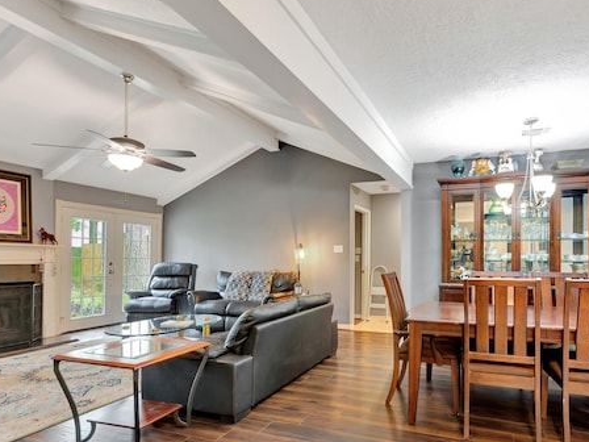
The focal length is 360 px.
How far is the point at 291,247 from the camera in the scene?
6605mm

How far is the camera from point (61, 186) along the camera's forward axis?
617 centimetres

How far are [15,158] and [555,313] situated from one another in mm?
6693

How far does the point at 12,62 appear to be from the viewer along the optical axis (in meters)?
3.92

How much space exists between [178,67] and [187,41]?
157cm

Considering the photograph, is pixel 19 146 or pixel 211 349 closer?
pixel 211 349

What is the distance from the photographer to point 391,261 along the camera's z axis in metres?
6.79

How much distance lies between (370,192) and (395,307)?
411 cm

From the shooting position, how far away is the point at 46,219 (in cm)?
596

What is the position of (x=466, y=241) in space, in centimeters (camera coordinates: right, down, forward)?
(224, 27, 437)

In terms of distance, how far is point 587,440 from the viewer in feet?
6.84

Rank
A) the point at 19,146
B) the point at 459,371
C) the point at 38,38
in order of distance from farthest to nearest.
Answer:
the point at 19,146 > the point at 38,38 > the point at 459,371

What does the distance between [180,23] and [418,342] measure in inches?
113

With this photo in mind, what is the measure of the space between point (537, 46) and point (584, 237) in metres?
2.79

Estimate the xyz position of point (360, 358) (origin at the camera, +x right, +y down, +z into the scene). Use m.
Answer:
(0.81, 1.65, 4.13)

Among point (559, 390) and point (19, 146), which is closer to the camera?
point (559, 390)

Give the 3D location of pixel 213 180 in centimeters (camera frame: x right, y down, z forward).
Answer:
(-154, -77, 752)

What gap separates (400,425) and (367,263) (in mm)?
4445

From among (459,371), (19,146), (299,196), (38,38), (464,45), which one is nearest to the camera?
(464,45)

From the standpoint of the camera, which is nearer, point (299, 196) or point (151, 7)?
point (151, 7)

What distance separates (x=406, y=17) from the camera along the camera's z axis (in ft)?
6.42

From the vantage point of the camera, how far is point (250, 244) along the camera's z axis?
7031 mm

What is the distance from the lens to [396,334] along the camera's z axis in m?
2.93
